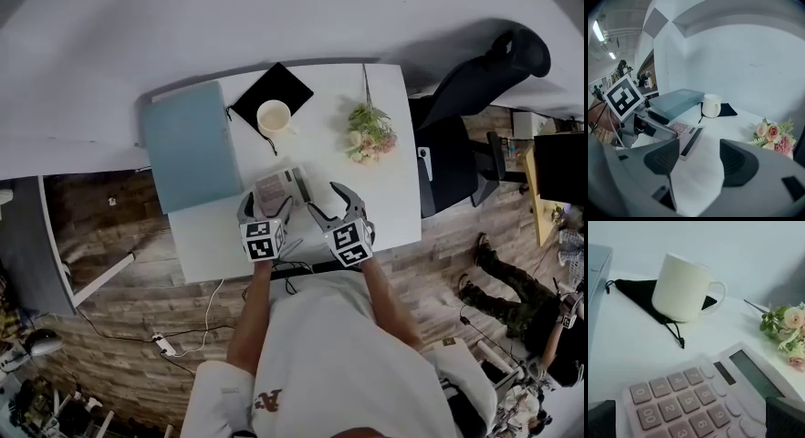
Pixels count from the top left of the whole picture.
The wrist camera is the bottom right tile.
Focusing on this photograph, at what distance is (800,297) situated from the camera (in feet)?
2.326

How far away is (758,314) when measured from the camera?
0.480m

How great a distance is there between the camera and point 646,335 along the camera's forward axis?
209 mm

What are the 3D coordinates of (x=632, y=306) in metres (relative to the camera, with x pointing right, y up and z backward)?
(-0.110, 0.040, -0.252)

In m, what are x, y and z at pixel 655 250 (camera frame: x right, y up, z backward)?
(-0.115, 0.222, -0.393)

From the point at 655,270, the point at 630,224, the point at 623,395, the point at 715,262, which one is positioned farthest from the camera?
the point at 715,262

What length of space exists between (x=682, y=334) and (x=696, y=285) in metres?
0.077

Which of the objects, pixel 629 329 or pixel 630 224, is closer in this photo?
pixel 629 329

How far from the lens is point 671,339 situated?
0.727 ft

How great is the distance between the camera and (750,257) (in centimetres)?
49.8

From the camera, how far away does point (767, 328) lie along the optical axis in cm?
36.3

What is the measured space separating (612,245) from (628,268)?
0.078 meters

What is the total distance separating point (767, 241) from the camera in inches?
18.99

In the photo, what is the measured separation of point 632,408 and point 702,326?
19.2cm

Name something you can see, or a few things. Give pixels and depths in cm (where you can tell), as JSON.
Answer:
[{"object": "calculator", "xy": [716, 398]}, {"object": "table", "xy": [620, 363], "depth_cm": 15.6}]

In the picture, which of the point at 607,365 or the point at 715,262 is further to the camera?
the point at 715,262

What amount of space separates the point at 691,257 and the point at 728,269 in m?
0.139

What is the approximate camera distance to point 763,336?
352mm
